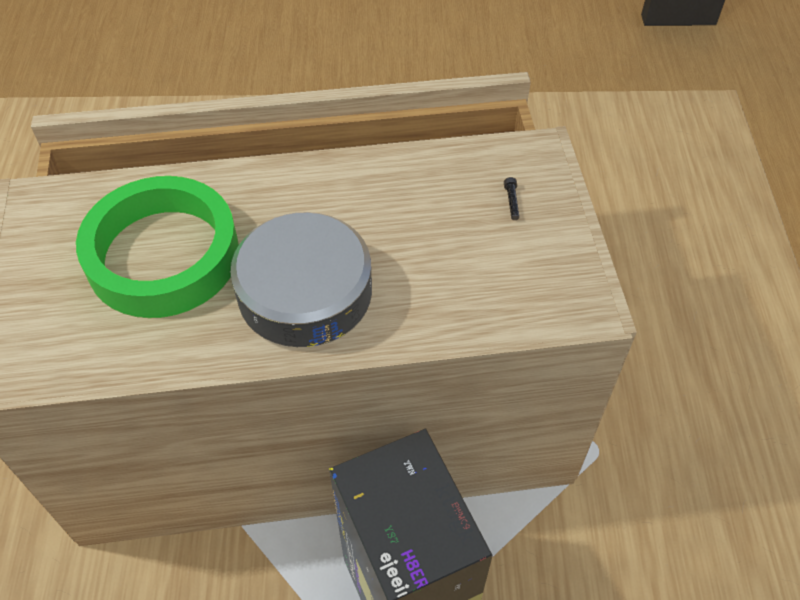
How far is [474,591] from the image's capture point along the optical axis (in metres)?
0.551

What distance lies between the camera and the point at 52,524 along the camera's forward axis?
2.275ft

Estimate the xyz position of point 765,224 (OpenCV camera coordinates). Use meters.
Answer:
(0.369, -0.076, 0.874)

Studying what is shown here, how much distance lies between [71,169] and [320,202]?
0.739 ft

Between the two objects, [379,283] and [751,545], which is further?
[751,545]

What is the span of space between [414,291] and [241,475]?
0.624 ft

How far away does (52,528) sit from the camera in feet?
2.268

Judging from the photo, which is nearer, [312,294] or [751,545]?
[312,294]

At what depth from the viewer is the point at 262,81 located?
2.404 meters

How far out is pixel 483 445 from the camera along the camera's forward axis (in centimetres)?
62.9

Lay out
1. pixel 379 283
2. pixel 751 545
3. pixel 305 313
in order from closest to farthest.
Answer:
pixel 305 313, pixel 379 283, pixel 751 545

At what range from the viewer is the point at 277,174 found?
2.005 ft

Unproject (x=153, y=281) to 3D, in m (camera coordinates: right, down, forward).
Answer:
(-0.150, -0.011, 0.527)

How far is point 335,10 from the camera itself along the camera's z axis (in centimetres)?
258.6

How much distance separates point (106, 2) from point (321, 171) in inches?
90.86

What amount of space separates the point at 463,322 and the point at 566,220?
11.1cm

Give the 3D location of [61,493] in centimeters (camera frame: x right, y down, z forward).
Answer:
(-23.6, 13.5, 60.3)

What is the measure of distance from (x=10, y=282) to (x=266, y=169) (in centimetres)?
18.5

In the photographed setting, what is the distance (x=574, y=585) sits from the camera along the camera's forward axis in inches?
26.18

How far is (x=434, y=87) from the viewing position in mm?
677

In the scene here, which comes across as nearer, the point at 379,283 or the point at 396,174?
the point at 379,283

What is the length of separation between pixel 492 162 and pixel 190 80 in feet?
6.465

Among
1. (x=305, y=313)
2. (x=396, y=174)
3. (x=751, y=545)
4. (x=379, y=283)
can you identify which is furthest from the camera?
(x=751, y=545)
